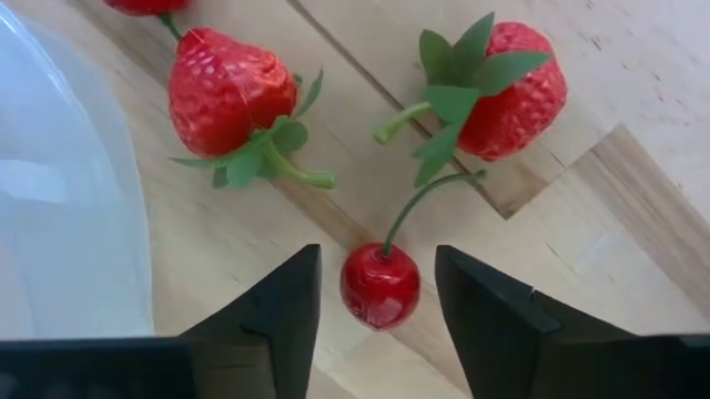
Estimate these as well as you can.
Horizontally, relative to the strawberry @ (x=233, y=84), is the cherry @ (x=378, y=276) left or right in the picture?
right
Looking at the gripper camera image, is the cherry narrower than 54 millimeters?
yes
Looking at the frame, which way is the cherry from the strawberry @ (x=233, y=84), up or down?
down
